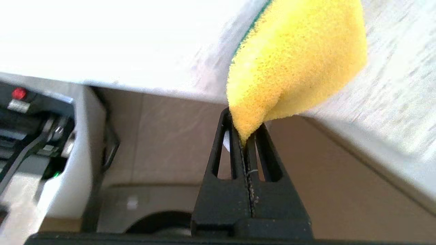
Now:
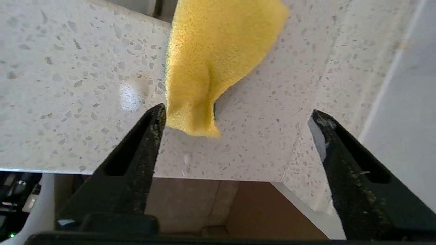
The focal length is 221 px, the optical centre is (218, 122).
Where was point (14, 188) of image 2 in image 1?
[53, 135]
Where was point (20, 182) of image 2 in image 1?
[57, 129]
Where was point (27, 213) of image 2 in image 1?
[65, 158]
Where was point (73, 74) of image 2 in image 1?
out of view
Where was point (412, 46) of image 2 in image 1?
out of view
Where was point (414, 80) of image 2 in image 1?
out of view
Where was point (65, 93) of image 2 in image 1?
out of view
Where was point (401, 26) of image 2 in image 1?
out of view
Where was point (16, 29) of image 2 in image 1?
out of view
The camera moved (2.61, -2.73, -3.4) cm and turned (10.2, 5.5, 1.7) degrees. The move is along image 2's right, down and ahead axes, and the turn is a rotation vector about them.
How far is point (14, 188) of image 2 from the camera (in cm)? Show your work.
Match in image 1: (53, 135)
Lens distortion: small
Corrected for the turn = (53, 135) rotated by (-10.2, -5.5, -1.7) degrees = (13, 184)
Parallax in y = 184 - 188 = -4 px, too small to triangulate
Estimated depth ≈ 70.6 cm
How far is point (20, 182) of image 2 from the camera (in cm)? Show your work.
Match in image 1: (57, 129)
Lens distortion: small
Corrected for the turn = (57, 129) rotated by (-10.2, -5.5, -1.7) degrees = (18, 177)
Parallax in y = 177 - 182 = -5 px, too small to triangulate
Estimated depth ≈ 71.7 cm
